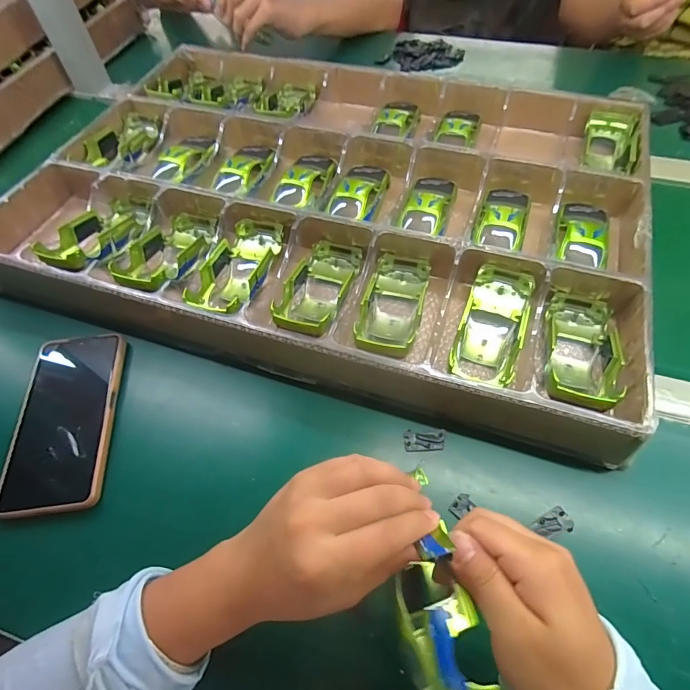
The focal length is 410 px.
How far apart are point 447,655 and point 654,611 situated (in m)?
0.18

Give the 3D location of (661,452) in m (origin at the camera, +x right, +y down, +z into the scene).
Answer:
(0.253, 0.087, 0.315)

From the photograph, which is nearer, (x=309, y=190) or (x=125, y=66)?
(x=309, y=190)

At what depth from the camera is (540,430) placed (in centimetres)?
30.3

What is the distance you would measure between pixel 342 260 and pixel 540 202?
0.762 ft

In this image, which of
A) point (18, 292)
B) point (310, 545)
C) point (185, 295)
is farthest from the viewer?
point (18, 292)

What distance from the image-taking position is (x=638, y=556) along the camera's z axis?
10.73 inches

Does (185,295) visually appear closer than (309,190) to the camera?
Yes

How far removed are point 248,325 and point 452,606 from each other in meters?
0.25

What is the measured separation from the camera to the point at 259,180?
0.50 meters

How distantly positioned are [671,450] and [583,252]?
0.649 ft

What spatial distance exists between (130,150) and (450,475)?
53.6 centimetres

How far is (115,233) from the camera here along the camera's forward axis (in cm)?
44.3

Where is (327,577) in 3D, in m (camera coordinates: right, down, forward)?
(-0.008, 0.103, 0.169)

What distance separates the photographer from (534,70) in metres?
0.68

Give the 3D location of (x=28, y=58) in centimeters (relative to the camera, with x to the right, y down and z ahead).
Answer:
(-46.6, -41.5, 64.9)

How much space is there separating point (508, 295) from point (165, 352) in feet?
1.09

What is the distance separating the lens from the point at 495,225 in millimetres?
427

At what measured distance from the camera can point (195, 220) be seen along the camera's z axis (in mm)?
482

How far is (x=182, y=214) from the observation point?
472 mm

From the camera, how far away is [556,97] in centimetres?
52.5

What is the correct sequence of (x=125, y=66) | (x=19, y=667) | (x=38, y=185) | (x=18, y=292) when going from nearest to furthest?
(x=19, y=667) < (x=18, y=292) < (x=38, y=185) < (x=125, y=66)

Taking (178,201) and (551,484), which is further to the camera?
(178,201)
